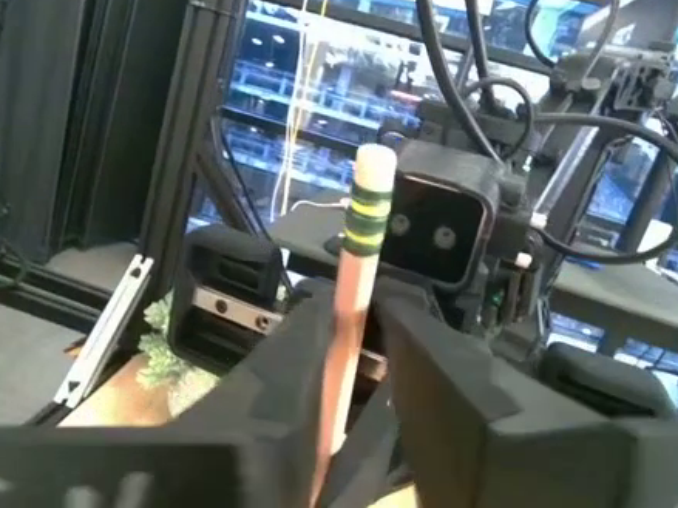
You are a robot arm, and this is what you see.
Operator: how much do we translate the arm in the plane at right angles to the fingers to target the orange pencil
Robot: Right 0.001 m, then up 0.020 m
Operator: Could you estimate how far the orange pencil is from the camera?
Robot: 0.105 m
